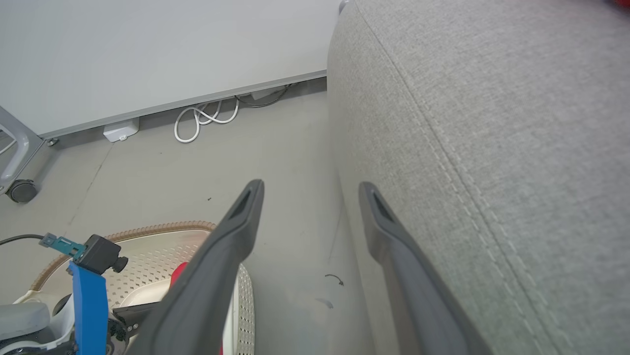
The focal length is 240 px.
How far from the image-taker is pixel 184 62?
586 millimetres

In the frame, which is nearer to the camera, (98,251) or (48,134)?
(98,251)

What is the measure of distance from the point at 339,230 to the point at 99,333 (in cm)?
35.5

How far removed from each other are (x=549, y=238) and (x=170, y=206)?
2.040 ft

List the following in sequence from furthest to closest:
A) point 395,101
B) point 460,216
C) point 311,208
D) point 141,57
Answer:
1. point 141,57
2. point 311,208
3. point 395,101
4. point 460,216

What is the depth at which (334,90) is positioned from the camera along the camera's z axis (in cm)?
30.0

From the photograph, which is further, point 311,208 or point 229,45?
point 229,45

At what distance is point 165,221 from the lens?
522 mm

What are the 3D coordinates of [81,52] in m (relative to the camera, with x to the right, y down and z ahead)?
(-0.533, -0.282, 0.524)

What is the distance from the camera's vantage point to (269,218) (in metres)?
0.495

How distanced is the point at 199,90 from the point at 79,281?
0.555 meters

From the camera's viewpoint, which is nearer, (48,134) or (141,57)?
(141,57)

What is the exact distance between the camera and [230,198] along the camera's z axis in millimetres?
536

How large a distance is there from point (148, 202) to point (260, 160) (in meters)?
0.278

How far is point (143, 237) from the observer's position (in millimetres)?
332

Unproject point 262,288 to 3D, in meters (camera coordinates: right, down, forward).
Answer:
(-0.087, 0.196, 0.412)

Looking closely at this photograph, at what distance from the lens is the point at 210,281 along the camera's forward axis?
6.4 cm

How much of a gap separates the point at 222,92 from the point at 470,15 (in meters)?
0.628

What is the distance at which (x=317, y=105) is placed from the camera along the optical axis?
0.700m

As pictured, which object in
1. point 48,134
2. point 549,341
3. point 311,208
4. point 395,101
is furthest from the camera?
point 48,134

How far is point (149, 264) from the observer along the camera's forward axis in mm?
375

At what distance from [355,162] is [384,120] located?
0.192 feet

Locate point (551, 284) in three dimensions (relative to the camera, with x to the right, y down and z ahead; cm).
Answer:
(8.5, 3.9, 8.0)
